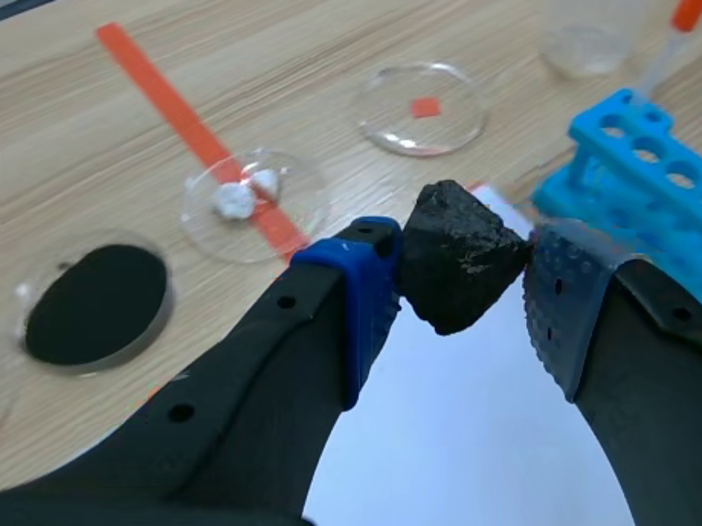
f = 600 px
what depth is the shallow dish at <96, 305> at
35.0 centimeters
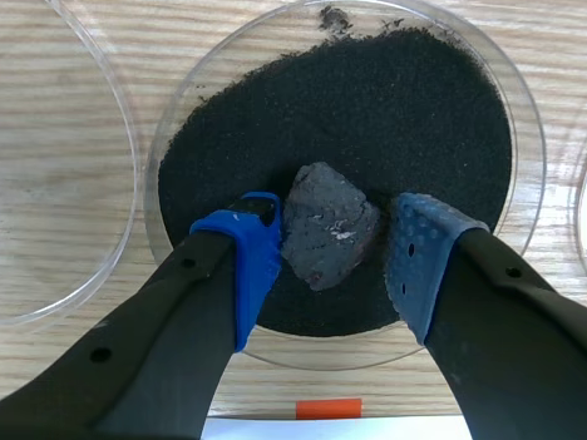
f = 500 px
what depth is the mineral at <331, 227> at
13.7 centimeters
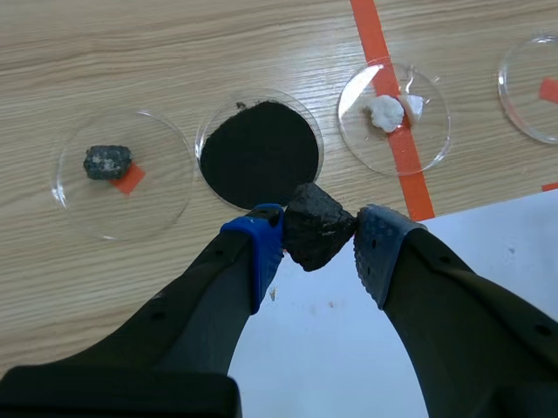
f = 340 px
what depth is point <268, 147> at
24.6 centimeters
